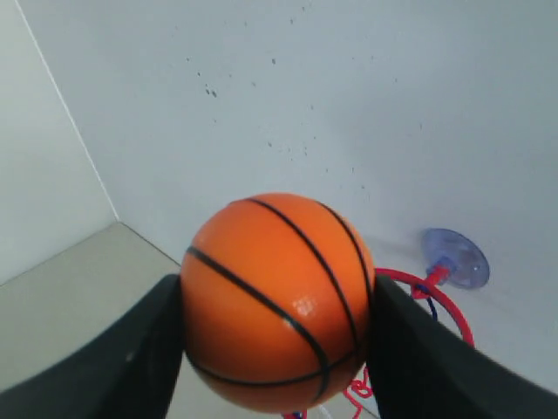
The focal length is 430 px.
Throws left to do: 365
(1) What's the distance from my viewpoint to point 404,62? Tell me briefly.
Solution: Looks like 22.3 centimeters.
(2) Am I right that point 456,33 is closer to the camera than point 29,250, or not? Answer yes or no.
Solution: Yes.
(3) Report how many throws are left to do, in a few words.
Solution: 365 throws
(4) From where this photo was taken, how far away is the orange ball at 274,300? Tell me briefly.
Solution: Looks like 9.7 centimeters.
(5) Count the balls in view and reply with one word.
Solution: One
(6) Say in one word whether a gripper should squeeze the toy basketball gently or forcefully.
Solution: Gently
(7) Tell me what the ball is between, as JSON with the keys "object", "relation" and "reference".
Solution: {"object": "ball", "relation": "between", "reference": "black gripper fingers"}
